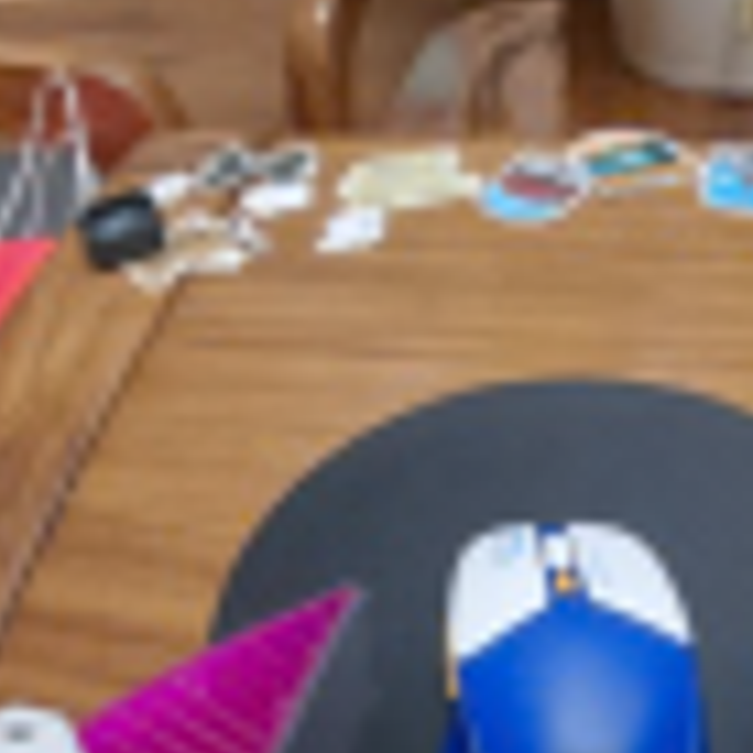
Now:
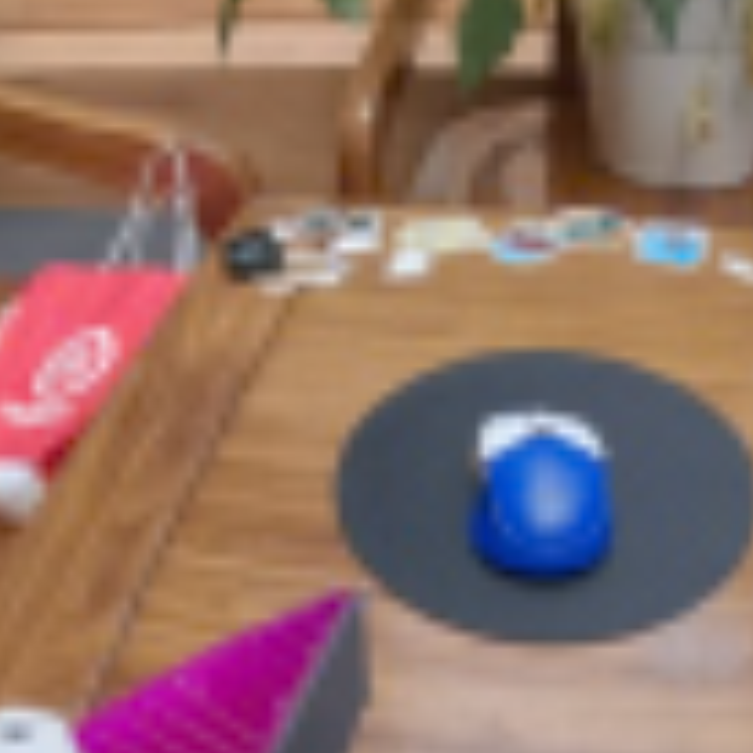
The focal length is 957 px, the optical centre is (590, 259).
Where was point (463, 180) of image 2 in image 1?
[463, 92]
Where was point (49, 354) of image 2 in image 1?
out of view
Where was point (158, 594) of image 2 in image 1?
out of view
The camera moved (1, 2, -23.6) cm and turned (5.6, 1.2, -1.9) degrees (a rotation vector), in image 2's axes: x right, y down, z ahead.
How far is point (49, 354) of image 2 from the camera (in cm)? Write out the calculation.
Same point in image 1: out of view, so can't triangulate
Depth by eye ≈ 74.8 cm
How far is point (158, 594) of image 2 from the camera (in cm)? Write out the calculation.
Same point in image 1: out of view, so can't triangulate
Depth by eye ≈ 38.6 cm
